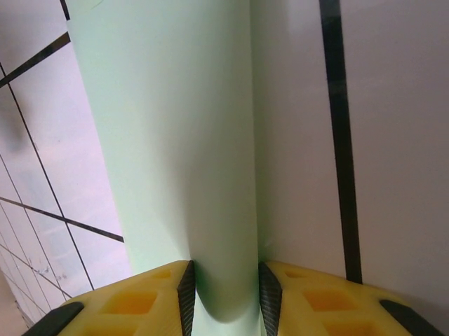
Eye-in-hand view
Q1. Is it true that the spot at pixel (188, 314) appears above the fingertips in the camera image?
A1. No.

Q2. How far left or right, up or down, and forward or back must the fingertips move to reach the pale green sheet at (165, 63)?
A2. The fingertips need to go 2.0 cm to the left, 6.4 cm up and 2.2 cm forward.

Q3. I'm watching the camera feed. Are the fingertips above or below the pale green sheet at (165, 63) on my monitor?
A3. The fingertips appear below the pale green sheet at (165, 63) in the frame.

